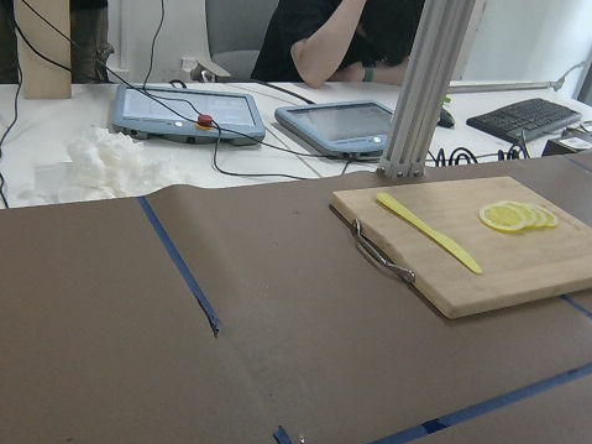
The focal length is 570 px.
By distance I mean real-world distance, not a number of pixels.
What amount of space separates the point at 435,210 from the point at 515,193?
16.9 cm

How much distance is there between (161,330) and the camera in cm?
50.1

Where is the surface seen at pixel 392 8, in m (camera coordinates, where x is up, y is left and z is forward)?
(0.566, -0.254, 1.531)

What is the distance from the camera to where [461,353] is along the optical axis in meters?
0.553

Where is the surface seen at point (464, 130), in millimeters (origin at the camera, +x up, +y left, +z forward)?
(224, -410, 1432)

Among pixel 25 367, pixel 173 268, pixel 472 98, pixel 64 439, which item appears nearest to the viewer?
pixel 64 439

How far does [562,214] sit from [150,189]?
0.587 meters

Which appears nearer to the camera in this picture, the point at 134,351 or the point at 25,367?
the point at 25,367

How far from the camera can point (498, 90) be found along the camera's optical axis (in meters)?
1.827

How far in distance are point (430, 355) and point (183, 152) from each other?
0.659m

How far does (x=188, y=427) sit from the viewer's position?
1.382 feet

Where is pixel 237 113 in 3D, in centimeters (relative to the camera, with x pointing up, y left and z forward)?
(22.6, 12.1, 118.5)

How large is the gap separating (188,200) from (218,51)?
1428mm

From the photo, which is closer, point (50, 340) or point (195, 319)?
point (50, 340)

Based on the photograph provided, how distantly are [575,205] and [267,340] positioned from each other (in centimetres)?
60.7

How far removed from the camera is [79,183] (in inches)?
32.33

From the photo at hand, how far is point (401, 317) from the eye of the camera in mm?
582

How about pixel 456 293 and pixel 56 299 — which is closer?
pixel 56 299

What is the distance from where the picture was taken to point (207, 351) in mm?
490

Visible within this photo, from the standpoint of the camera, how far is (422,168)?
0.867 meters

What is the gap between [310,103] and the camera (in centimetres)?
138.6

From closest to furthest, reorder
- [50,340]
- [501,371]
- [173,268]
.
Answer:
[50,340] → [501,371] → [173,268]

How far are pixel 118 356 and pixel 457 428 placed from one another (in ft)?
0.921
